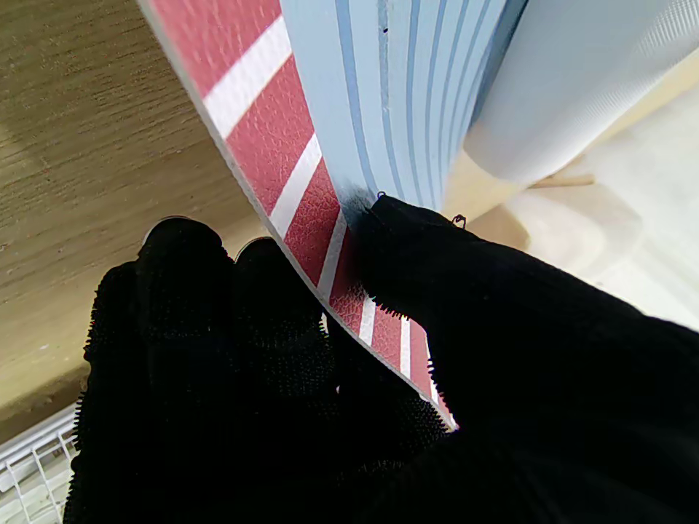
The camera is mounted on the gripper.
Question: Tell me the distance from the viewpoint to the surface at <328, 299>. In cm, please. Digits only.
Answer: 9.5

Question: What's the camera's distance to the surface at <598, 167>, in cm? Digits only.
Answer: 61.0

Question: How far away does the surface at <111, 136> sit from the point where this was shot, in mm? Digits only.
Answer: 102

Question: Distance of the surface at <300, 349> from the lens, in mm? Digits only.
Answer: 87

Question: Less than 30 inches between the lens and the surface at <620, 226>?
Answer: Yes.

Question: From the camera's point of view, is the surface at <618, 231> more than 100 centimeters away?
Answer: No.

